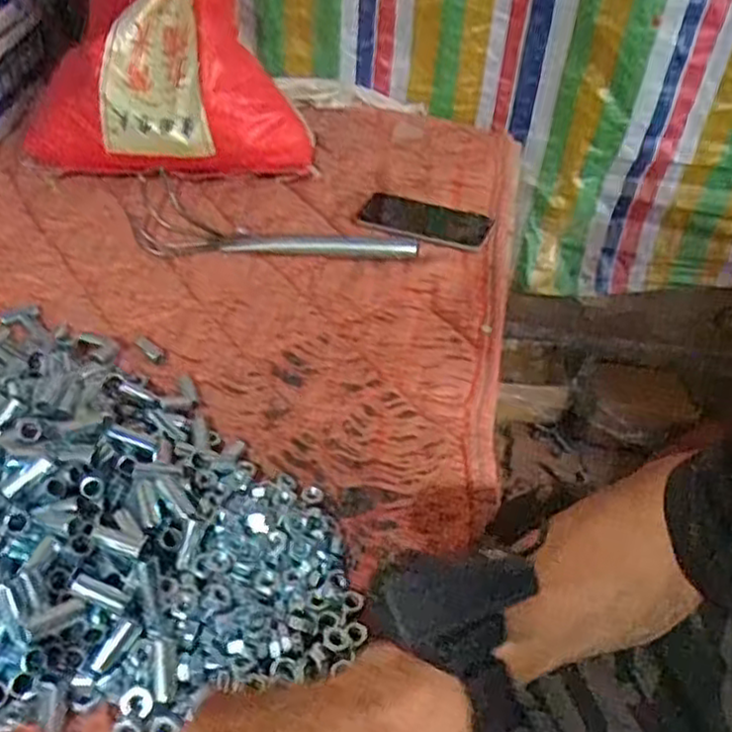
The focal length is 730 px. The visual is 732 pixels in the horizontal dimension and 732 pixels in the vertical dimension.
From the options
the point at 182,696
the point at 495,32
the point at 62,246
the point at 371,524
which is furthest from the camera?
the point at 495,32

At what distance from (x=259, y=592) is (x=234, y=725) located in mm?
166

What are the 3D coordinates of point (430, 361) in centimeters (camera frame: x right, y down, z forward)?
(5.9, -0.4, 65.9)

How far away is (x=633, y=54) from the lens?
85.8 centimetres

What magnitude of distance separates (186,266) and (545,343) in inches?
29.82

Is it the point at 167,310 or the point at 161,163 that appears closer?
the point at 167,310

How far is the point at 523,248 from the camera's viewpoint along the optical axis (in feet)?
3.626

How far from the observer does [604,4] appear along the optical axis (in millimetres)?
797

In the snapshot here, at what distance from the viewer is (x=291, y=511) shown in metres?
0.501

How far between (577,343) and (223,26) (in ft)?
2.664

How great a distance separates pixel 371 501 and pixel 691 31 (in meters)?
0.727

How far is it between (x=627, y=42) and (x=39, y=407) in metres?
0.746

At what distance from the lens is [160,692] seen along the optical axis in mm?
405

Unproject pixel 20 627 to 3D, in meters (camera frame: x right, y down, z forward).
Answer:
(-0.187, 0.141, 0.392)

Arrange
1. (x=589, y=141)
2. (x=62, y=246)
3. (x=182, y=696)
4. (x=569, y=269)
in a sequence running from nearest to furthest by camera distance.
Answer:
(x=182, y=696) → (x=62, y=246) → (x=589, y=141) → (x=569, y=269)

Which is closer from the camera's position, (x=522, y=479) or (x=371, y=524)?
(x=371, y=524)

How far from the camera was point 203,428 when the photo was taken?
568mm

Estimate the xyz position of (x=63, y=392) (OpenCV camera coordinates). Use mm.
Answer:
(-215, 19, 517)

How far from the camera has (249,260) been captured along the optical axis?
2.448 feet

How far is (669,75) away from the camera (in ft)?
3.004

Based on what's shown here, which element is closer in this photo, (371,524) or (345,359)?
(371,524)

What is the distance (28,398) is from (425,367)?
0.324 metres

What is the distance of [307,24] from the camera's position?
921 mm
